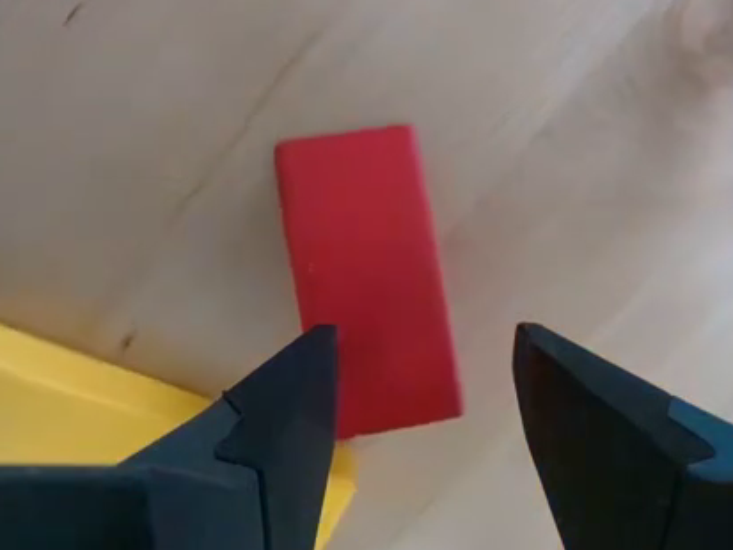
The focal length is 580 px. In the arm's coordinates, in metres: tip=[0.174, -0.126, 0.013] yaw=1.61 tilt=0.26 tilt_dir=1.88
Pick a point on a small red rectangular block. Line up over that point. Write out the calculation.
Small red rectangular block: at (368, 275)
Spot straight below the gripper: (393, 321)
Error right in the image ~ -0.005 m
Error up in the image ~ 0.009 m
Image right, in the arm's axes = (cos(yaw), sin(yaw)) = (cos(1.61), sin(1.61)) = (-0.039, 0.999)
Image up, in the arm's axes = (-sin(yaw), cos(yaw)) = (-0.999, -0.039)
Move = error right * image right + error up * image up = -0.005 * (-0.039, 0.999) + 0.009 * (-0.999, -0.039) = (-0.009, -0.005) m
New position = tip + move = (0.174, -0.126) + (-0.009, -0.005) = (0.165, -0.131) m
Length of the move = sqrt((-0.009)**2 + (-0.005)**2) = 0.010 m
Lined up before moving (within 0.02 m)? 0.010 < 0.02, so yes
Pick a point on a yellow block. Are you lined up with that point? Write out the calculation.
Yellow block: at (23, 407)
Spot straight below the gripper: (393, 321)
Error right in the image ~ -0.079 m
Error up in the image ~ -0.018 m
Image right, in the arm's axes = (cos(yaw), sin(yaw)) = (cos(1.61), sin(1.61)) = (-0.039, 0.999)
Image up, in the arm's axes = (-sin(yaw), cos(yaw)) = (-0.999, -0.039)
Move = error right * image right + error up * image up = -0.079 * (-0.039, 0.999) + (-0.018) * (-0.999, -0.039) = (0.021, -0.078) m
New position = tip + move = (0.174, -0.126) + (0.021, -0.078) = (0.195, -0.204) m
Length of the move = sqrt(0.021**2 + (-0.078)**2) = 0.081 m
Lined up (within 0.02 m)? 0.081 >= 0.02, so no
